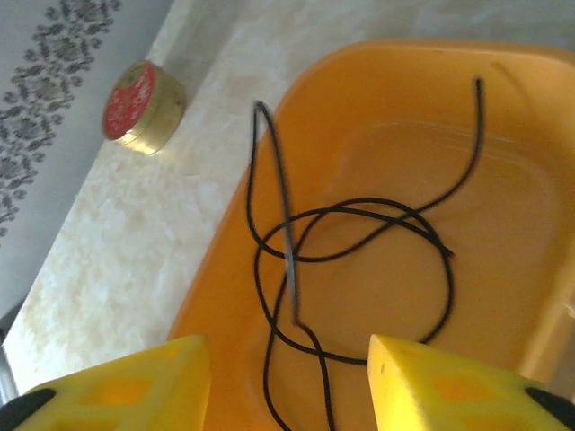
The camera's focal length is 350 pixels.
lateral correction for the orange tray at 503,108 - right
wrist-cam vertical offset from the tool axis to the orange tray at 503,108 - up by 4.7 centimeters
remaining stroke from the gripper tips to the orange tray at 503,108 - 10.5 centimeters
